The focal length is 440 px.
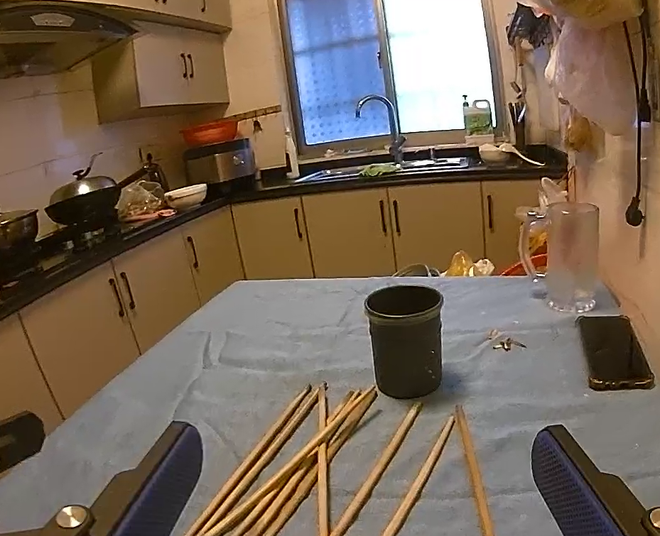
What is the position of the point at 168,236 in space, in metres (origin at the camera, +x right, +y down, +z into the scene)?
(-0.598, -0.122, 1.545)

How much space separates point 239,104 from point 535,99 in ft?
5.140

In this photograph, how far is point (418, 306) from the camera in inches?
18.52

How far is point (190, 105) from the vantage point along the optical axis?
2053 mm

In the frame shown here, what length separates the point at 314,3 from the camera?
84.89 inches

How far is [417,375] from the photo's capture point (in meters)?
0.433

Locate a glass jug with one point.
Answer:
[567, 257]

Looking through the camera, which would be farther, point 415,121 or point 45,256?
point 415,121

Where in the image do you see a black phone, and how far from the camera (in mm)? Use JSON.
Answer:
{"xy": [613, 353], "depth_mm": 427}

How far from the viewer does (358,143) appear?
7.614ft

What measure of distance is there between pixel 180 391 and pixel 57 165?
157.9 centimetres

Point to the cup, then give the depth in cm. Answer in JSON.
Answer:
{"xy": [403, 342], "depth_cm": 42.1}

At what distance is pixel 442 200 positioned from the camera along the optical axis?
1.623 meters

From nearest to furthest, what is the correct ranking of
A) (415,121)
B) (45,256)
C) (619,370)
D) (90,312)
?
1. (619,370)
2. (90,312)
3. (45,256)
4. (415,121)

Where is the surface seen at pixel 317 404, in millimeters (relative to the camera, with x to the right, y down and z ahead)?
(-15, 147, 456)

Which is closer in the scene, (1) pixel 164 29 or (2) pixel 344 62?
(1) pixel 164 29

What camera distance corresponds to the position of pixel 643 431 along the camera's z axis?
0.309 metres

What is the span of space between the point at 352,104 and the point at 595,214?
77.35 inches

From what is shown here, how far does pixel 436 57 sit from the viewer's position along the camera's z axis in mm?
2039

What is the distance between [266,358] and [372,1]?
2.183 metres
